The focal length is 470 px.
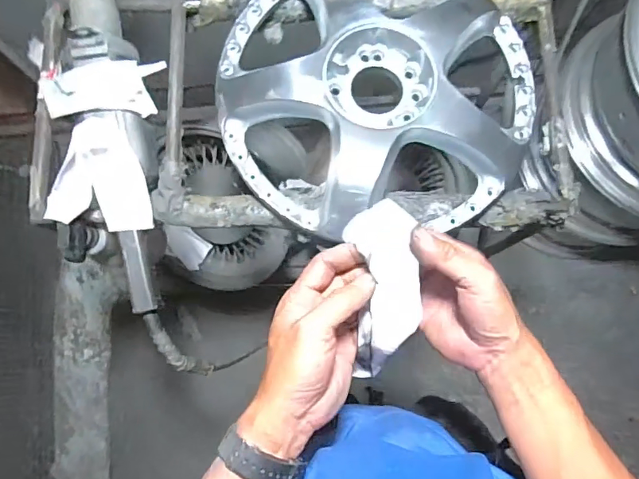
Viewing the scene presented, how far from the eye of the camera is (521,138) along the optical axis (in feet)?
2.002

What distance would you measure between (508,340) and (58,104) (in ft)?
1.802

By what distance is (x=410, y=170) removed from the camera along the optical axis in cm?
102.9

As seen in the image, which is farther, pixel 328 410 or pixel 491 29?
pixel 491 29

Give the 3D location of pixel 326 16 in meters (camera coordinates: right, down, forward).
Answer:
(0.011, -0.280, 0.601)

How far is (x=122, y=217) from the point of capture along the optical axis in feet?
1.927

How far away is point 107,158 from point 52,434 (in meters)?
0.957

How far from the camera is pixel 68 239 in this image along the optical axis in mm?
592

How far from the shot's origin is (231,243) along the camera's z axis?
3.412ft

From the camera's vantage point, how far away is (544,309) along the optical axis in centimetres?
124.4

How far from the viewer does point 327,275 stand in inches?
15.02

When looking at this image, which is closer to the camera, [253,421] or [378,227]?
[253,421]

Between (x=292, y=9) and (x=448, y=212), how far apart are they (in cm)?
36.1

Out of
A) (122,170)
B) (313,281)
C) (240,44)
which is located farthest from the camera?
(240,44)

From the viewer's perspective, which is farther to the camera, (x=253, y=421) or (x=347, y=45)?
(x=347, y=45)

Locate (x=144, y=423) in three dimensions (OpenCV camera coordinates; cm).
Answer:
(-43.9, 46.7, 118.5)

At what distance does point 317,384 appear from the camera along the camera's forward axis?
33.7cm

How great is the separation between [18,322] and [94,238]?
37.20 inches

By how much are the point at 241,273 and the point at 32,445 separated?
716 millimetres

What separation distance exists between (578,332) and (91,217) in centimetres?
119.2

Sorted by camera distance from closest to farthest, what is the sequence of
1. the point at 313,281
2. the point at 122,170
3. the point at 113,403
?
the point at 313,281
the point at 122,170
the point at 113,403

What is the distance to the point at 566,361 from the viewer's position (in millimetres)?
1211

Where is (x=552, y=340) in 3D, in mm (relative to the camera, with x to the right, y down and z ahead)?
(631, 273, 1231)
